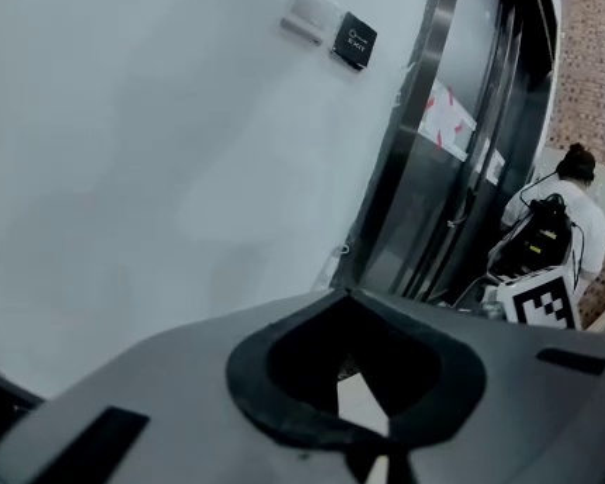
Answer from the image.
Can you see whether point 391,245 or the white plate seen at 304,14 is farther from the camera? point 391,245
